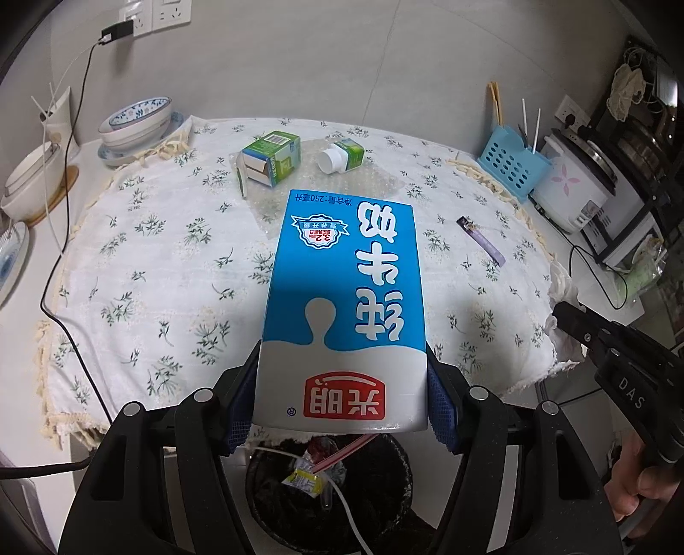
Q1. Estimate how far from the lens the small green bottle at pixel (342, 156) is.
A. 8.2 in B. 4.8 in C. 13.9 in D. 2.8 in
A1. C. 13.9 in

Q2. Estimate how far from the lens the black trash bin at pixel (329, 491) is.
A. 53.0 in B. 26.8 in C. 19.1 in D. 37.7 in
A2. C. 19.1 in

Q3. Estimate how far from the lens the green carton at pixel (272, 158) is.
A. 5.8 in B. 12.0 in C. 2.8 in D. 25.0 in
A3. B. 12.0 in

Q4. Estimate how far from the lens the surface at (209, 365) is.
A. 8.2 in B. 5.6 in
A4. A. 8.2 in

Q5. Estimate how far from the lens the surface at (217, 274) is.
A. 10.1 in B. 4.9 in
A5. A. 10.1 in

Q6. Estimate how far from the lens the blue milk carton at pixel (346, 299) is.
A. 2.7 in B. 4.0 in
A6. B. 4.0 in

